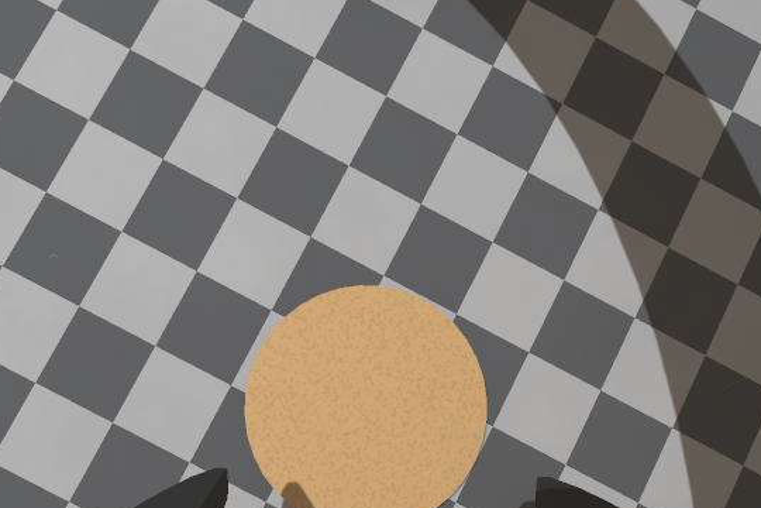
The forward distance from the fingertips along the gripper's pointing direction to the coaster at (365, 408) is 60 millimeters.
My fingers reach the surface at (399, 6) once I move 11 millimeters to the right, 171 millimeters up and 104 millimeters forward.
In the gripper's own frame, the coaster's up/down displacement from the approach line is 3 millimeters up.
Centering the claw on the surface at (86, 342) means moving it 117 millimeters to the left and 30 millimeters up.
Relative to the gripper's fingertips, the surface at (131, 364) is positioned 99 millimeters to the left, 21 millimeters up and 62 millimeters forward.
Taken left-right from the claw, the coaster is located 4 millimeters to the left.
